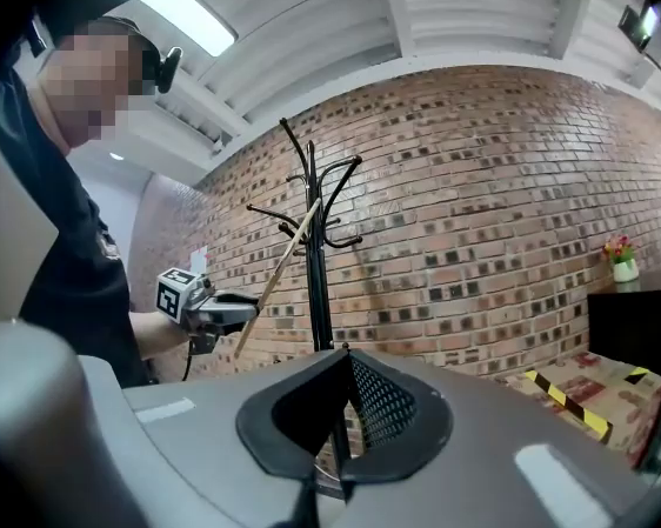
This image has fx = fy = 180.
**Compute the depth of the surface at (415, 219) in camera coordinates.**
24.6 in

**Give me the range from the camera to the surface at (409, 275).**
24.0 in

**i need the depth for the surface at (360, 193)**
29.3 in

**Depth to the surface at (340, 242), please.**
29.8 in

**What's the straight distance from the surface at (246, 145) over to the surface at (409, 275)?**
61.7 in

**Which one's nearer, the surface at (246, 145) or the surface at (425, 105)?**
the surface at (425, 105)

